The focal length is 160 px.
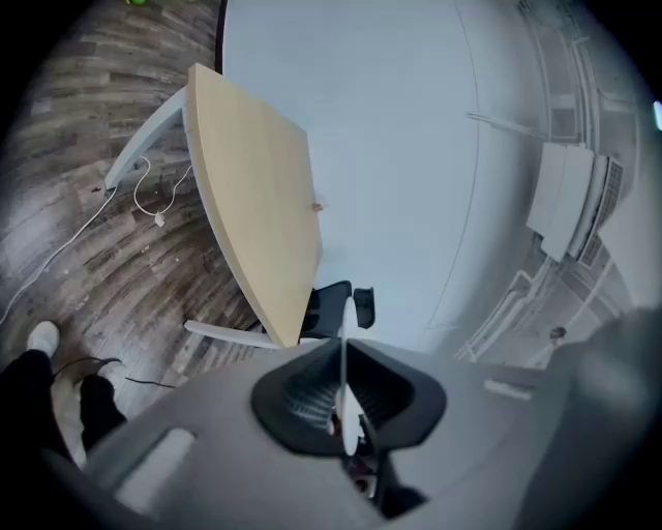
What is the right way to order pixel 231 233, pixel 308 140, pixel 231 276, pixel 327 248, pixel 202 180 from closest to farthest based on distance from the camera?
pixel 202 180 → pixel 231 233 → pixel 308 140 → pixel 231 276 → pixel 327 248

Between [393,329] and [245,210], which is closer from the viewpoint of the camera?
[245,210]

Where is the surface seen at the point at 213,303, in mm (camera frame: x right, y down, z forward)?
(-907, 301, 981)

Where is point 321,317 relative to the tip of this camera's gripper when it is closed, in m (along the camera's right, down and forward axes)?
(-0.119, 0.389, 1.134)

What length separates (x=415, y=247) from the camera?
146.4 cm

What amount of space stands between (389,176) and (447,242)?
3.008 ft

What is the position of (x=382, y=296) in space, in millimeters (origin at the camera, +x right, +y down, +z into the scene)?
(587, 406, 1860)

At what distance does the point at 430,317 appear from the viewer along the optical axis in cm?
208.4

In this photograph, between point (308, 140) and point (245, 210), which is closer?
point (245, 210)

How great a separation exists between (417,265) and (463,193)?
86.1cm

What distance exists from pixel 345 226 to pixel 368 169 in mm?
518

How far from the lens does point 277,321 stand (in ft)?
1.828

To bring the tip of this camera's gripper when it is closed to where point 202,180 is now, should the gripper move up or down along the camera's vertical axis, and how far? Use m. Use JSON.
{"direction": "up", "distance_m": 0.227}

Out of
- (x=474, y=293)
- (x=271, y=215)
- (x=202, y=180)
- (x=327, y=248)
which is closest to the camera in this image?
(x=202, y=180)

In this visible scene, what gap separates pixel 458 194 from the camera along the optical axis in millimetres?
1128

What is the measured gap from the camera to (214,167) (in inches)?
9.94

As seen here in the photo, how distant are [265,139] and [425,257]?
1.662 meters

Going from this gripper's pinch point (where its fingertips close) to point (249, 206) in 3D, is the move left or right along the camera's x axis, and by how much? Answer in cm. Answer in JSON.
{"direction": "left", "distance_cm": 25.2}

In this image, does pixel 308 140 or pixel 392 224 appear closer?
pixel 308 140

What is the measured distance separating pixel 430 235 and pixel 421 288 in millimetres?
708

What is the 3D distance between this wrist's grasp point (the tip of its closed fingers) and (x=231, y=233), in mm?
364

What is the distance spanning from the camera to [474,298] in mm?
1849

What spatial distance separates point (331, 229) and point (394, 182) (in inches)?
26.58

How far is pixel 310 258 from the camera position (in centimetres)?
106.3

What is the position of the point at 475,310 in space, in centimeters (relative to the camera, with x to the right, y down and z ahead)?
(230.7, 76.2, 199.5)

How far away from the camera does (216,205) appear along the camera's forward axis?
0.918 feet

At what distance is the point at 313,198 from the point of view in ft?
3.965
